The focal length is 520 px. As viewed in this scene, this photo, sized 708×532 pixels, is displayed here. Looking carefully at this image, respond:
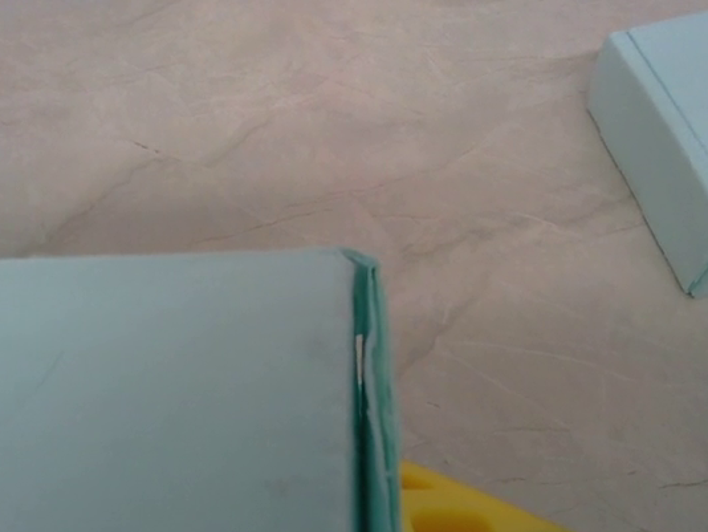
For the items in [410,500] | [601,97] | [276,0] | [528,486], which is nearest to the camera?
[410,500]

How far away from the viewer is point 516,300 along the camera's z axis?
0.205 meters

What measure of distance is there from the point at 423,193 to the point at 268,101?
101mm

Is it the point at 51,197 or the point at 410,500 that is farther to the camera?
the point at 51,197

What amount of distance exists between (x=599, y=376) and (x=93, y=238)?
0.747 feet

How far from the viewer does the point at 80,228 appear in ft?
0.821

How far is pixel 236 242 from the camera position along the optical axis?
23.5 cm

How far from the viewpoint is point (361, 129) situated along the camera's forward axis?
25.8 cm

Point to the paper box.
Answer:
(143, 421)

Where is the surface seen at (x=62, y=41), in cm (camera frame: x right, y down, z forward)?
(-18.1, -13.9, 32.5)

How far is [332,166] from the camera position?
0.818 feet

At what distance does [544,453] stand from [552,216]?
0.321 feet

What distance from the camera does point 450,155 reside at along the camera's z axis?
0.799 ft

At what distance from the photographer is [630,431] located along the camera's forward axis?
17.6 centimetres

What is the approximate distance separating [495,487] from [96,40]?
33.1 cm

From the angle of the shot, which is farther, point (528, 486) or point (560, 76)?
point (560, 76)

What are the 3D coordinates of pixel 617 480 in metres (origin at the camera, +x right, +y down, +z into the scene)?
(0.087, 0.071, 0.169)

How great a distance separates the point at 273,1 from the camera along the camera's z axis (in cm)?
31.6
